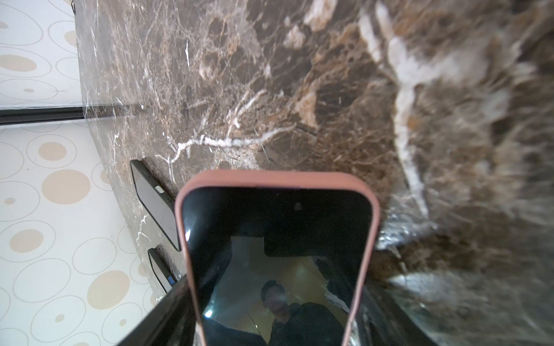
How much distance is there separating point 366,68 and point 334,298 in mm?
87

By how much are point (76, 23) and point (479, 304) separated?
1.962 feet

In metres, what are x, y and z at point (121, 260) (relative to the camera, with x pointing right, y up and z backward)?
(-0.532, -0.286, -0.661)

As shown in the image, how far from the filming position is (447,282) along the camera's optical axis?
0.07 metres

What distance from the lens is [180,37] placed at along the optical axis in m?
0.14

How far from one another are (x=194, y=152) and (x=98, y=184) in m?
0.73

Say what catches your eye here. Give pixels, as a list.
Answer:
- black phone-shaped slab [156, 203]
- pink phone case [277, 178]

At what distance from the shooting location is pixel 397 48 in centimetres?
6.3

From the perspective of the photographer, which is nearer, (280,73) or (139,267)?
(280,73)

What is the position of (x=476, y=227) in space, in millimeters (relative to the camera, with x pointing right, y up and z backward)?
(64, -17, -62)

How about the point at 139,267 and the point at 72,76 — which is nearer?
the point at 72,76

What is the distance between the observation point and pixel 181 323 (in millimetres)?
76

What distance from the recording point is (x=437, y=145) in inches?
2.47

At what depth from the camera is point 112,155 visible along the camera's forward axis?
466 millimetres

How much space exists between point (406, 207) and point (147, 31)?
23.7 cm

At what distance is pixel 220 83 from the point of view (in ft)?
0.41

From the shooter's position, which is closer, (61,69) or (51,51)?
(51,51)

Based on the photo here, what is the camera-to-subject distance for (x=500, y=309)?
63 millimetres
